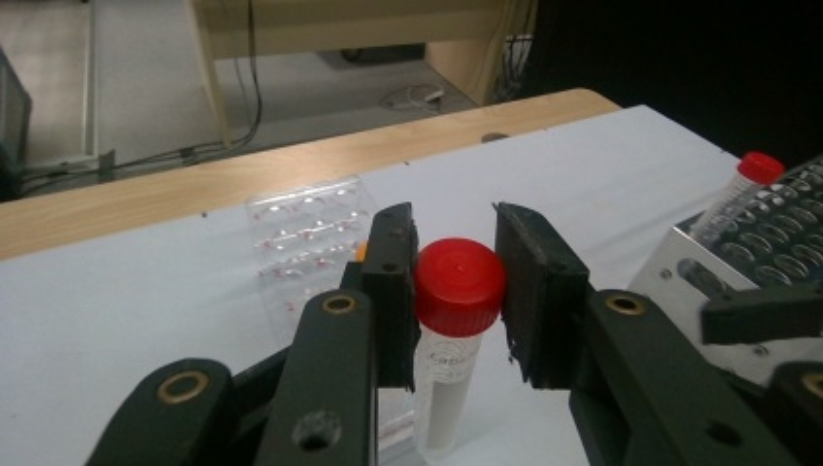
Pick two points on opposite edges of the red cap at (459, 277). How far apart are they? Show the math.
Physical size ≈ 2.5 cm
Edge pixels: (459, 239), (459, 336)
Size in the image = 336 − 239 = 97 px
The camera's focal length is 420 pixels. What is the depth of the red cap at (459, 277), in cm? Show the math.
Depth = focal length × physical size ÷ size in the image = 420 × 2.5 ÷ 97 = 10.8 cm
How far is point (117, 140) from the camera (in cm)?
157.8
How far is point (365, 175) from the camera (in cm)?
41.9
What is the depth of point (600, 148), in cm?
50.6
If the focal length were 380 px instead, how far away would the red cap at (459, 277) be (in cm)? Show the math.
Depth = focal length × physical size ÷ size in the image = 380 × 2.5 ÷ 97 = 9.8 cm
